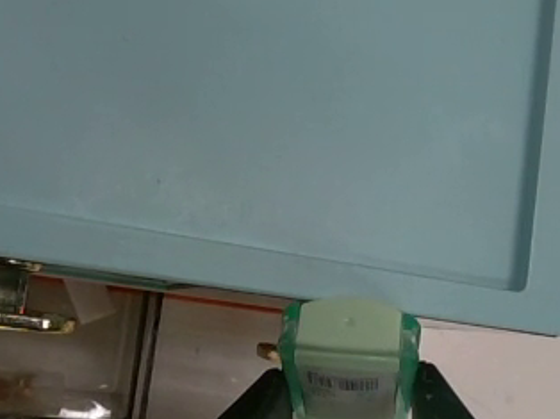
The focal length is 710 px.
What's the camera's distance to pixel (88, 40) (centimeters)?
around 13.0 centimeters
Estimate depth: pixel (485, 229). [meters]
around 0.146 meters
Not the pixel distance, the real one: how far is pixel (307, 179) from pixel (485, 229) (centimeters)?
around 4.0 centimeters
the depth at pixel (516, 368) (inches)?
around 12.0 inches
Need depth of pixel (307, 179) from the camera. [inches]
around 5.4 inches
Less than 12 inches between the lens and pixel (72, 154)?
yes
